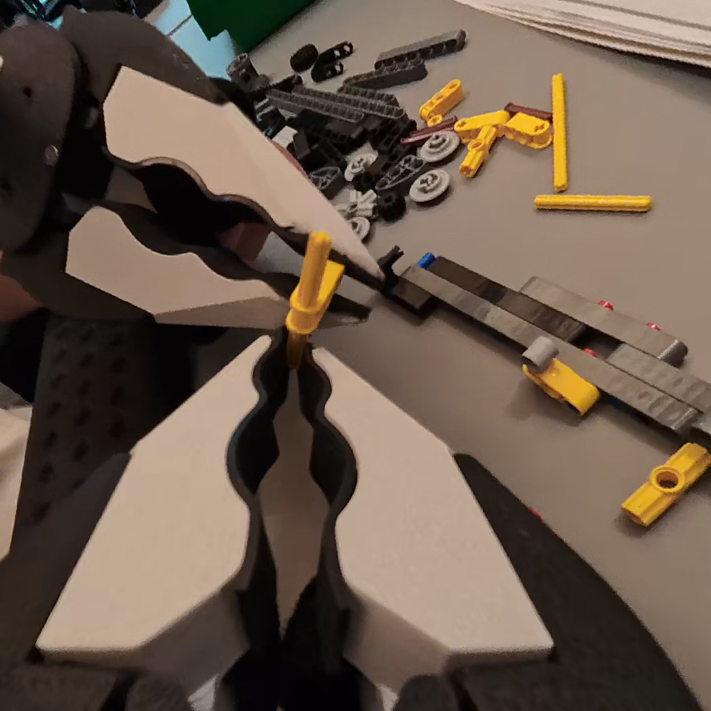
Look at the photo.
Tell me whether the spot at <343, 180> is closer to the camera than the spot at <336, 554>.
no
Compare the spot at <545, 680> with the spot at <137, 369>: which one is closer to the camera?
That's the spot at <545, 680>.
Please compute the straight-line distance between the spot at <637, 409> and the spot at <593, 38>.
It comes to 19.1 centimetres.
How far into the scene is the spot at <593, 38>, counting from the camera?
The depth is 26.2 centimetres.
